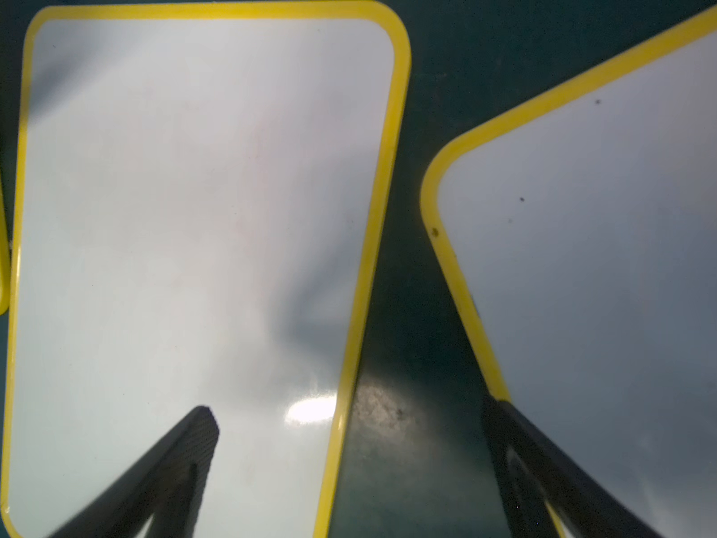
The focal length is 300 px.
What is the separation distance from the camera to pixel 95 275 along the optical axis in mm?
155

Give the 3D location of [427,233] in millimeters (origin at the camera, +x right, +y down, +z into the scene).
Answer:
(26, -13, 115)

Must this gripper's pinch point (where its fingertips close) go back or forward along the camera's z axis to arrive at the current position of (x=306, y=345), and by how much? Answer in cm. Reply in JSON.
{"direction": "forward", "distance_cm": 3.3}

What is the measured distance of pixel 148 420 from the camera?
0.15m

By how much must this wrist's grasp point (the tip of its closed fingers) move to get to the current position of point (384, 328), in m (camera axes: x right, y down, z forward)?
(0.015, -0.025, 0.024)

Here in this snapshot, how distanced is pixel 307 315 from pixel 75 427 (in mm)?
161

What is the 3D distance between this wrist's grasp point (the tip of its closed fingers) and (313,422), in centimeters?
4.1

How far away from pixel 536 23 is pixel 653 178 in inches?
2.34

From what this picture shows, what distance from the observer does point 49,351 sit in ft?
0.55

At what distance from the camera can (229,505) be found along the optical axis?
147 millimetres

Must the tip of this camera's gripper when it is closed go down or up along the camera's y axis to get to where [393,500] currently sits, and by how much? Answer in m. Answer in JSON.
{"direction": "down", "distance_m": 0.040}

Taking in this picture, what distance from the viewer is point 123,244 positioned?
0.15 metres

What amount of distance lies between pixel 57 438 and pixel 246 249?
0.552 feet

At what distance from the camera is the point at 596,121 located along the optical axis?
0.10 metres

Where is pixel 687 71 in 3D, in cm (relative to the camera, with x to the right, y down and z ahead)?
(9.7, -5.5, 9.2)

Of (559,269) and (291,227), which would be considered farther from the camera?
(291,227)

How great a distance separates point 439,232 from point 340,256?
39 mm

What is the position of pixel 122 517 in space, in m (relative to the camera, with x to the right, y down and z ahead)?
(-0.049, 0.048, 0.062)

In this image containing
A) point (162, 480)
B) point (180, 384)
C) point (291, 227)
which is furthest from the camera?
point (180, 384)

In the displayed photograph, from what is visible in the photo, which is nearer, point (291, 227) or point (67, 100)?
point (291, 227)

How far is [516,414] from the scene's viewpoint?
9.3 centimetres

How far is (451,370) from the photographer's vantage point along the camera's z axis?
11.7 cm

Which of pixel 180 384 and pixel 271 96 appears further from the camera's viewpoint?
pixel 180 384

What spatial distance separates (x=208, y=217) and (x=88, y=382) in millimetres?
118

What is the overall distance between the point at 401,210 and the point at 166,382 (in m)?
0.14

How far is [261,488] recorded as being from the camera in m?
0.14

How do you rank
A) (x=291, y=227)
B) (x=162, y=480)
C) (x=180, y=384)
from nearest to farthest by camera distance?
(x=162, y=480) < (x=291, y=227) < (x=180, y=384)
